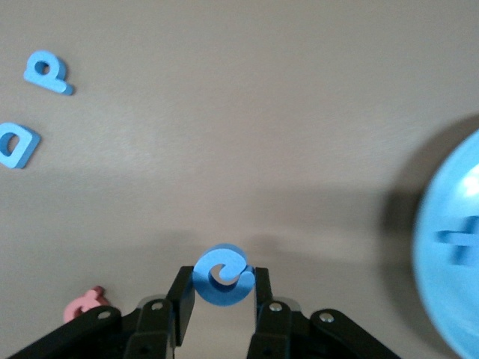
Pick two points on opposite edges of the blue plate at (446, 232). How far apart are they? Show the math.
Real size ≈ 12.2 cm
Edges: (446, 159), (446, 341)
Size in the image = 341 − 159 = 182 px
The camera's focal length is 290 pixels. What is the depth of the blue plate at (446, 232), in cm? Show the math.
Distance = focal length × real size / size in the image = 290 × 12.2 / 182 = 19.4 cm
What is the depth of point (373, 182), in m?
0.217
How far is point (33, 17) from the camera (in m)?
0.219
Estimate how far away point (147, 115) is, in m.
0.220
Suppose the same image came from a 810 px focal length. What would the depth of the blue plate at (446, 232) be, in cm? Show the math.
Distance = focal length × real size / size in the image = 810 × 12.2 / 182 = 54.3 cm
